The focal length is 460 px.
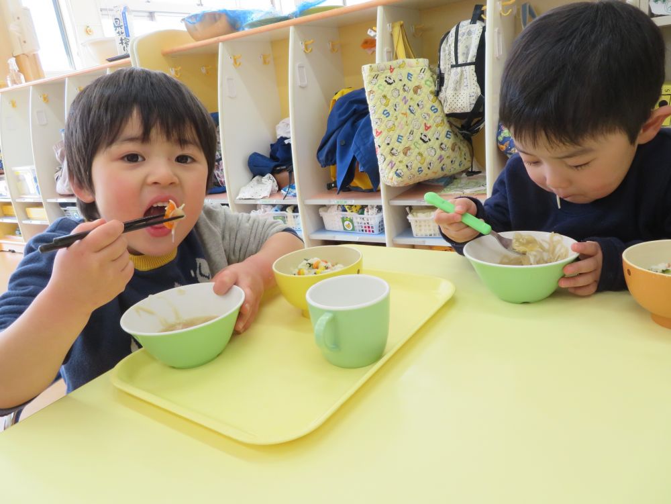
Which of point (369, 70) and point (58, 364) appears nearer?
point (58, 364)

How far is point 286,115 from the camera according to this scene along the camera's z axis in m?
3.03

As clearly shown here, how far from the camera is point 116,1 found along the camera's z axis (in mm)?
4320

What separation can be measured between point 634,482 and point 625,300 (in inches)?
14.7

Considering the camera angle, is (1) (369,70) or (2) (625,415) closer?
(2) (625,415)

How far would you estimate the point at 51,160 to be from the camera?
12.1 feet

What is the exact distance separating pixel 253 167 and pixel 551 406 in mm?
2526

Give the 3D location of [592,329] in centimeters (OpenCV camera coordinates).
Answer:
(33, 10, 59)

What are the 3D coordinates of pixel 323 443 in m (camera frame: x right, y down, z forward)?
(-0.01, 0.19, 0.44)

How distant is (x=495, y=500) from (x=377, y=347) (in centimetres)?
23

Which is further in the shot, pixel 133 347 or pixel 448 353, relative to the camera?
pixel 133 347

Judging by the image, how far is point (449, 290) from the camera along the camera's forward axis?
733 millimetres

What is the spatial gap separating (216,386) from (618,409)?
439 millimetres

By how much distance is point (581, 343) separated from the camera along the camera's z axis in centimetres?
56

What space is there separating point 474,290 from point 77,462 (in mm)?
582

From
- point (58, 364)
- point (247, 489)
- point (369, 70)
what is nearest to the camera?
point (247, 489)

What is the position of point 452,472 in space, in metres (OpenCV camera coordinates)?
(0.10, 0.19, 0.39)

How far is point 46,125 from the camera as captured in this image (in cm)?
358

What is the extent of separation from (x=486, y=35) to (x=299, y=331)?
1.60 m

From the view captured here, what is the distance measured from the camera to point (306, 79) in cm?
240

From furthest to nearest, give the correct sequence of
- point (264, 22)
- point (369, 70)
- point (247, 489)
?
point (264, 22) > point (369, 70) > point (247, 489)

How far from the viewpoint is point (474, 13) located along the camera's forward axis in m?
1.93

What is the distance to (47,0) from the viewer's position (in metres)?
4.17
